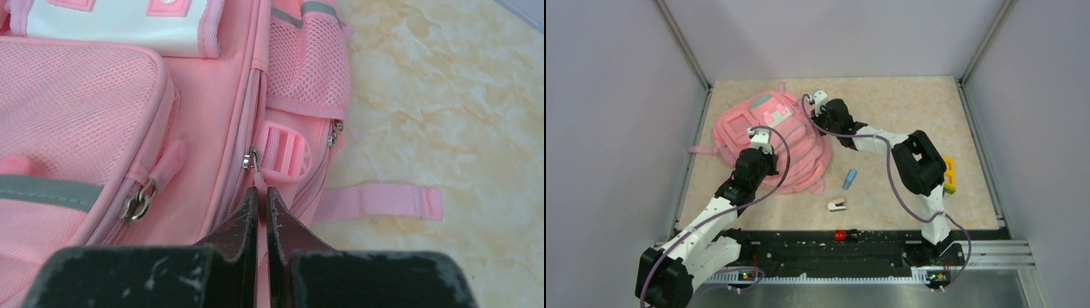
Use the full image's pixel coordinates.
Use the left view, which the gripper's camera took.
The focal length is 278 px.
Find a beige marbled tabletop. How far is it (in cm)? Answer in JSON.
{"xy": [449, 96], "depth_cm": 25.6}
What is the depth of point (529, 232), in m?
0.227
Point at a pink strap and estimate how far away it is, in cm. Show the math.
Pixel: (379, 201)
Endpoints: (378, 183), (378, 213)
Span in the image = 213 - 183 = 30 px
Actual span: about 2.5 cm
Distance from the camera = focal length * actual span / span in the image = 278 * 2.5 / 30 = 23.2 cm
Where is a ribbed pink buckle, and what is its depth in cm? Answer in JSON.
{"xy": [287, 152], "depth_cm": 14.8}
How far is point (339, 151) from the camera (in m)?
0.239
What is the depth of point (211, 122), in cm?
14.6
